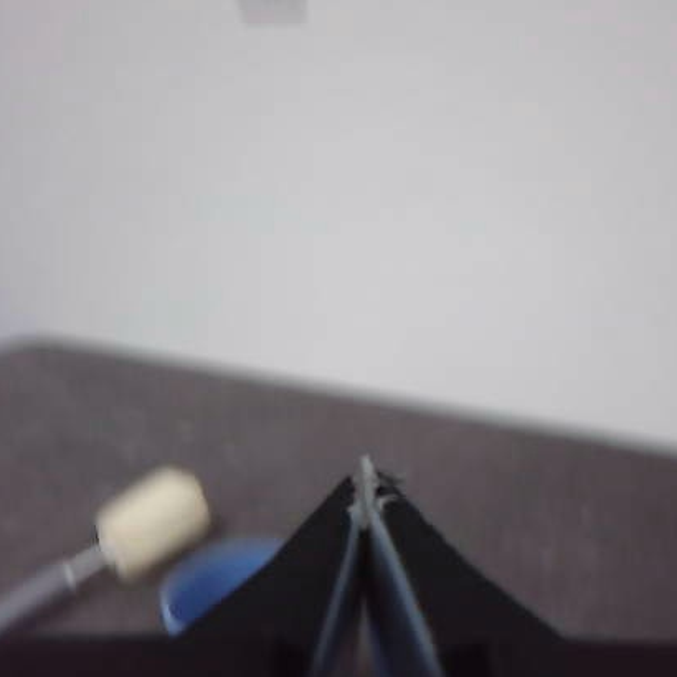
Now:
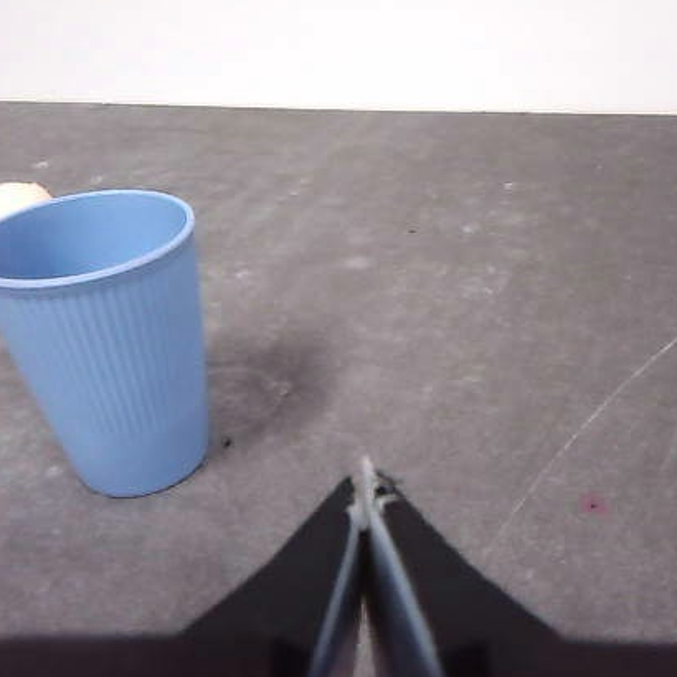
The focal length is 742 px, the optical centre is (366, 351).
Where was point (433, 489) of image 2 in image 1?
out of view
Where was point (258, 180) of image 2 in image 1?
hidden
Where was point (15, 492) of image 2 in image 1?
out of view
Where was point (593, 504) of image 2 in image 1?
out of view
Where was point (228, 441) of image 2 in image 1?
out of view
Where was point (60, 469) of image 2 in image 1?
out of view
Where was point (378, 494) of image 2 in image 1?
on the gripper
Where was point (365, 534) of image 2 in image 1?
on the gripper
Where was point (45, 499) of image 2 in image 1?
out of view
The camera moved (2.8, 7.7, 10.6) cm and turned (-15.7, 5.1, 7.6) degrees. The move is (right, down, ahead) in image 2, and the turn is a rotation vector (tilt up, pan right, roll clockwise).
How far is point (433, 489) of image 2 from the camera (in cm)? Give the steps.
Match in image 1: out of view, so can't triangulate
Depth by eye ≈ 30.2 cm
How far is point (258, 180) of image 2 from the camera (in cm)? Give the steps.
Match in image 1: hidden, so can't triangulate
Depth by eye ≈ 60.9 cm
